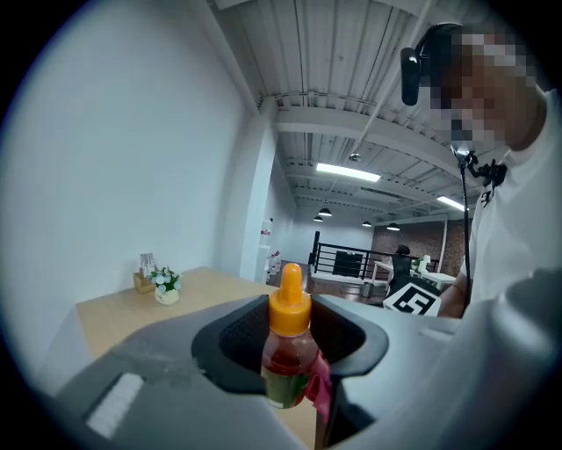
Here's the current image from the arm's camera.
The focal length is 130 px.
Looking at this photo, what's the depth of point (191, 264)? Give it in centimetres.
93.7 cm
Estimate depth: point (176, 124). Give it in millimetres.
557 mm
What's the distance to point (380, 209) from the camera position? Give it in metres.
3.908 m
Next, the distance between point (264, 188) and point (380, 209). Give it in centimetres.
421.0 cm
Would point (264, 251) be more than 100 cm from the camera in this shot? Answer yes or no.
yes
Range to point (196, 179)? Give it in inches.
33.9 in
